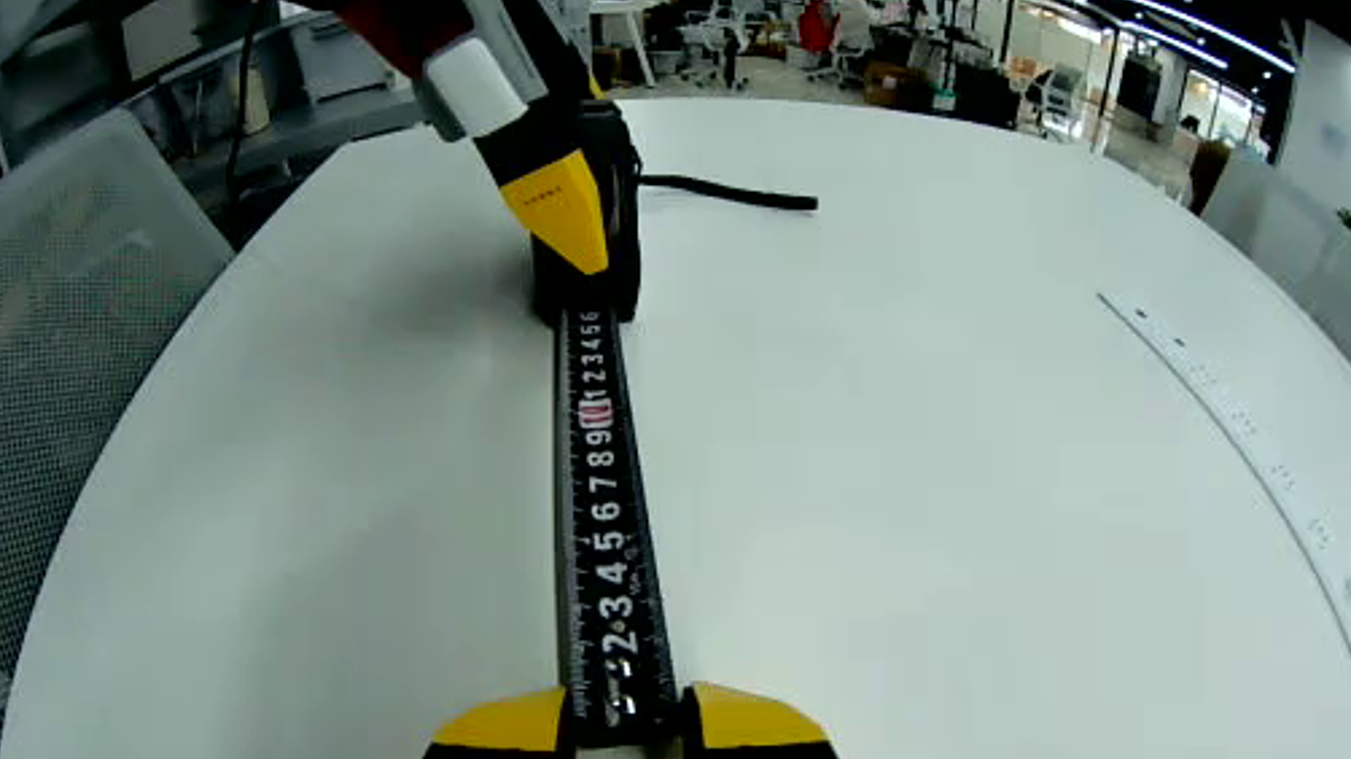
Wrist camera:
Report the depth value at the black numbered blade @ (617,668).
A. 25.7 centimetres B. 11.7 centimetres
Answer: B
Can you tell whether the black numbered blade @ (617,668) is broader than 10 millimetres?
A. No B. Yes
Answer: B
